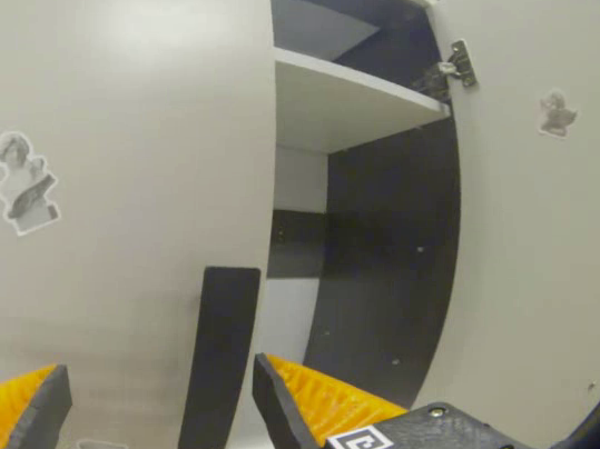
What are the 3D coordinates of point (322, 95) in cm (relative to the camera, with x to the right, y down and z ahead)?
(2.7, -13.0, 30.8)

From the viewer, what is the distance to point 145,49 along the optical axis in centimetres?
18.1

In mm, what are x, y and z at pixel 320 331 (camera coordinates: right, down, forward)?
(41, 182, 524)

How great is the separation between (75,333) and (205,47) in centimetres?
22.3

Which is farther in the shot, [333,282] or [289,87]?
[333,282]

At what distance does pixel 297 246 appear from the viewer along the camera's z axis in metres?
0.52

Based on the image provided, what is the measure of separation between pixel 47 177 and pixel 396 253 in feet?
1.23

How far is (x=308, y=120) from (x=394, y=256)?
8.05 inches

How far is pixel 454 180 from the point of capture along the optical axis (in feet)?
1.15

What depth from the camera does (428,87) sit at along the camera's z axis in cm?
35.7

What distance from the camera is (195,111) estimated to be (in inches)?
7.84

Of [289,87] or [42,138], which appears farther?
[289,87]

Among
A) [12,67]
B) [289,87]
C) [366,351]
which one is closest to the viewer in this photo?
[12,67]

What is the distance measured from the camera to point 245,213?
0.22 meters

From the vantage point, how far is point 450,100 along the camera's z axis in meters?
0.34

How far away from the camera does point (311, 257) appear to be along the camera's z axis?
53.0 centimetres

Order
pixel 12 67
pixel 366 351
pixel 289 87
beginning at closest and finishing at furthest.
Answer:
pixel 12 67, pixel 289 87, pixel 366 351

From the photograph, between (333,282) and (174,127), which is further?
(333,282)

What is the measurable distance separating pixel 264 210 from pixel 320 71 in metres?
0.14

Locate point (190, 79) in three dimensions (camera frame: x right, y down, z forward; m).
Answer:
(-0.063, -0.103, 0.197)

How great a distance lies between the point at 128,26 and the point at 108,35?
0.63 inches

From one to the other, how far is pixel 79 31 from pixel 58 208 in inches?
5.11

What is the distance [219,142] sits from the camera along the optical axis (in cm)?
20.8
